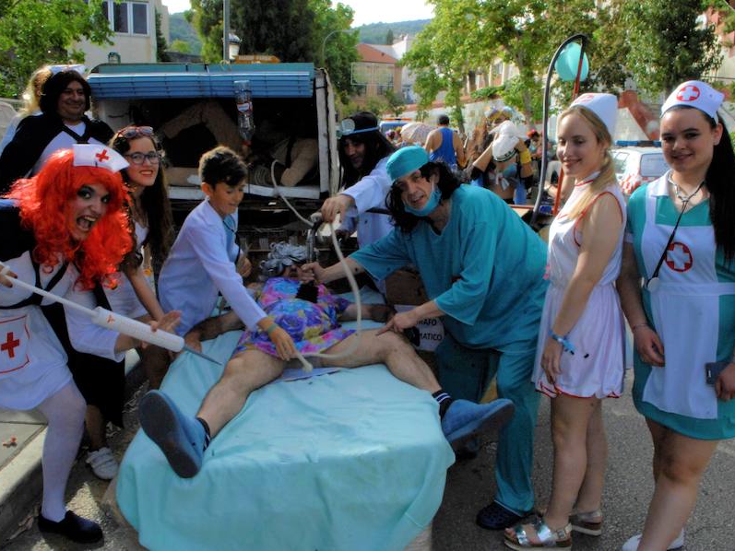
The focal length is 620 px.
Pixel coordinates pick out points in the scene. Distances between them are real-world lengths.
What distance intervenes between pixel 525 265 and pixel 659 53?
1764 centimetres

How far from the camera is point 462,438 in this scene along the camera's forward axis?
7.95 ft

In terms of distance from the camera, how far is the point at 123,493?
2198mm

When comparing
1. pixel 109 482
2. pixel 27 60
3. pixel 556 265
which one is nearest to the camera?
pixel 556 265

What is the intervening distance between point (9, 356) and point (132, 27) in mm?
32913

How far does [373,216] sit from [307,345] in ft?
4.49

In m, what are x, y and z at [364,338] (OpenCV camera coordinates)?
(-0.01, 0.32, 3.12)

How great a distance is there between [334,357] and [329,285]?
1256 millimetres

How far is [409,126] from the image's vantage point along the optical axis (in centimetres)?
825

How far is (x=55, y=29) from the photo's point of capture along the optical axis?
9.63 meters

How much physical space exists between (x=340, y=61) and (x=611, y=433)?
40064mm

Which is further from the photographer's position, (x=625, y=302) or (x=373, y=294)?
(x=373, y=294)

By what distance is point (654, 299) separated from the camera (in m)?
2.26

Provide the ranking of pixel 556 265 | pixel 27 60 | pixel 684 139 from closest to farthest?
pixel 684 139 < pixel 556 265 < pixel 27 60

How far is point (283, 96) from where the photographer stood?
425 cm

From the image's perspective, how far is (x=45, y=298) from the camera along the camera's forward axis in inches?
98.0

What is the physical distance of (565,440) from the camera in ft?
8.20

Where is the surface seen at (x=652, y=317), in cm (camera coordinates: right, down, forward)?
(106, 16, 229)

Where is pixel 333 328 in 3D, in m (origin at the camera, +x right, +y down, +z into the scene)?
(-0.19, 0.29, 3.37)

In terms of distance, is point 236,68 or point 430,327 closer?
point 430,327

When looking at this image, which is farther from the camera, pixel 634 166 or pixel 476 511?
pixel 634 166

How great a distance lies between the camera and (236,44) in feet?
36.8

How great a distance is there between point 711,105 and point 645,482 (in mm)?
1944
